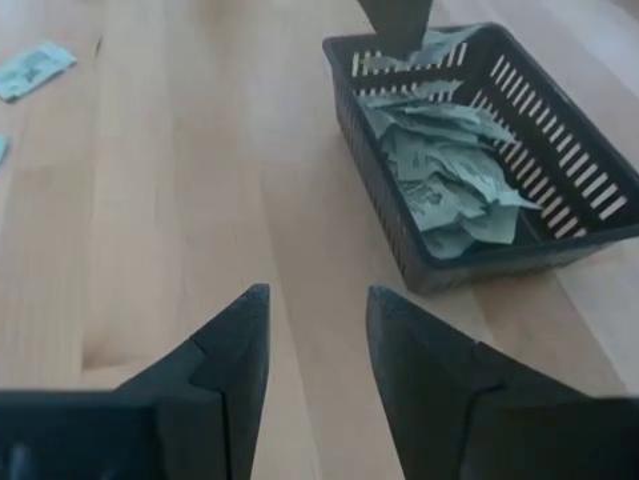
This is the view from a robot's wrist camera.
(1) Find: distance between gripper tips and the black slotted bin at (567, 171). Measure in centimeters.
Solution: 18.2
